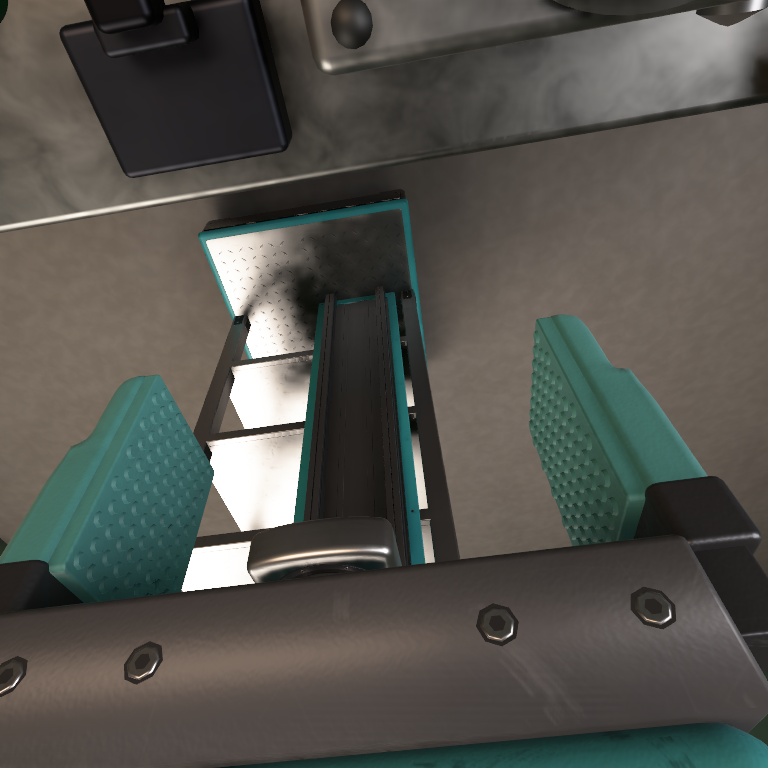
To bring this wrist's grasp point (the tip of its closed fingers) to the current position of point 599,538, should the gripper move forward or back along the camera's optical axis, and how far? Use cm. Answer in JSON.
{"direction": "back", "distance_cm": 3.9}

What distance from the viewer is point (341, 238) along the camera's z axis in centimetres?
131.7

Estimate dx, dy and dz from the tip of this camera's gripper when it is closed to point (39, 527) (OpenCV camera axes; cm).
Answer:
(-5.4, 2.0, -4.3)

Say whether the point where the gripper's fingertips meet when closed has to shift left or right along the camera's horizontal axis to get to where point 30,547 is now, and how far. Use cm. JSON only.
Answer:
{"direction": "left", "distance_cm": 5.3}

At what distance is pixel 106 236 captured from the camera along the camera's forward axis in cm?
143.1

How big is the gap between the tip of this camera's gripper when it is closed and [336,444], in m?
0.876

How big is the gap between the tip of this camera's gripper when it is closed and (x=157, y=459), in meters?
0.050

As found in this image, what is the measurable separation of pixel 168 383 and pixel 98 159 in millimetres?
1391

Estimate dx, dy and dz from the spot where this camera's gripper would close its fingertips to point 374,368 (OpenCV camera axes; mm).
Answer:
(-15, -41, 1032)

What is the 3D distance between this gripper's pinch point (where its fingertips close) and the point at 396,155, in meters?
0.450

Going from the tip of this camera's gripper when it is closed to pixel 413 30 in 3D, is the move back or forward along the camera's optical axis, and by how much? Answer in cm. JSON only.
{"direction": "forward", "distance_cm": 16.1}

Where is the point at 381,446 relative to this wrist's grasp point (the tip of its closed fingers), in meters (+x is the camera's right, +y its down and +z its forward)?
(0.002, 0.117, 0.841)

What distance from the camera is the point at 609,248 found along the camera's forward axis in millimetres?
1518

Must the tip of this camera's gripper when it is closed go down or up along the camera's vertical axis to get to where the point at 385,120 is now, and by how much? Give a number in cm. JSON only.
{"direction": "up", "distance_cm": 26.5}

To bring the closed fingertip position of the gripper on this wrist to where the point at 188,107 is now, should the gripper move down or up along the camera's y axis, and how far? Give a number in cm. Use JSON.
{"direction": "up", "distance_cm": 24.5}

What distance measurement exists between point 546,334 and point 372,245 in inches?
50.24

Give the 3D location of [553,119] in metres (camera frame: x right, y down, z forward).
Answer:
(0.169, -0.263, 0.495)

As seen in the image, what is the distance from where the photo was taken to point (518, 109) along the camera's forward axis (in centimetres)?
48.8

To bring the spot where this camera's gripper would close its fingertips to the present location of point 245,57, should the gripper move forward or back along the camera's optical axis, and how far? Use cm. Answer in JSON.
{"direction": "forward", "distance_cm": 27.9}

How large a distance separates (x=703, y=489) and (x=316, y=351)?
1.197 metres
